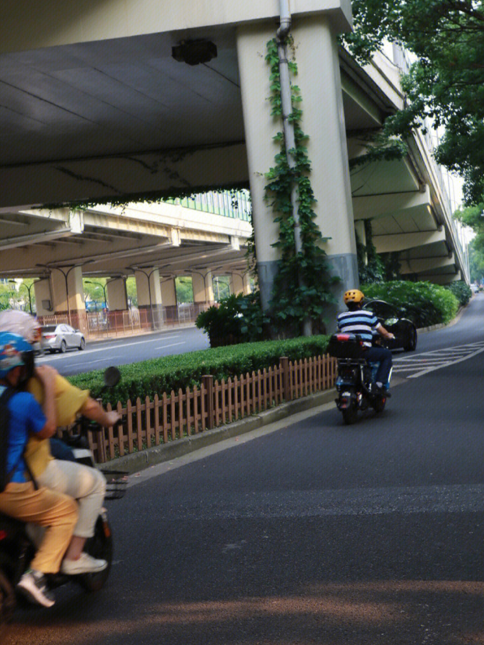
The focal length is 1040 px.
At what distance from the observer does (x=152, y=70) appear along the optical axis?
63.0 feet

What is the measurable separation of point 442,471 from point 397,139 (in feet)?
70.6

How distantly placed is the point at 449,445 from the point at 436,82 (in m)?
16.7

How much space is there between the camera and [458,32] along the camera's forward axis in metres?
21.5

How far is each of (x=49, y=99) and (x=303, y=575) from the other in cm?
1693

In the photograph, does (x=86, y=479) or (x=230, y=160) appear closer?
(x=86, y=479)

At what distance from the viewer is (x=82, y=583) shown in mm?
5408

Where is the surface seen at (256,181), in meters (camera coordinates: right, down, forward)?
(0.23, -2.27, 16.84)

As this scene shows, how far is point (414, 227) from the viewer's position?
50.1 meters

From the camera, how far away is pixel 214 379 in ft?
37.9

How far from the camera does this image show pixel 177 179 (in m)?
27.5

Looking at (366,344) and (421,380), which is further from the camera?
(421,380)

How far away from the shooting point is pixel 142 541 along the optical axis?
662 centimetres

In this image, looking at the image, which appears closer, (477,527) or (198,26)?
(477,527)

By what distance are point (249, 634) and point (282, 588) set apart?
712mm

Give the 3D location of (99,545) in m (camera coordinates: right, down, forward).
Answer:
(-0.75, 1.18, 5.53)

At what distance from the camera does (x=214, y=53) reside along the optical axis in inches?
661

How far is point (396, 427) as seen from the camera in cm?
1133

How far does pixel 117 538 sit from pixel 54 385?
2.13 m

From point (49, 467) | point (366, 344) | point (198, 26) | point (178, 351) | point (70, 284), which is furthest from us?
point (70, 284)

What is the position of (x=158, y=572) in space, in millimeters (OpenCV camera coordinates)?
(-467, 1395, 5816)

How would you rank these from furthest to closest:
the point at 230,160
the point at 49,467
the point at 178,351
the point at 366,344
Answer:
the point at 178,351 → the point at 230,160 → the point at 366,344 → the point at 49,467

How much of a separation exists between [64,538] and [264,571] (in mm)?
1284
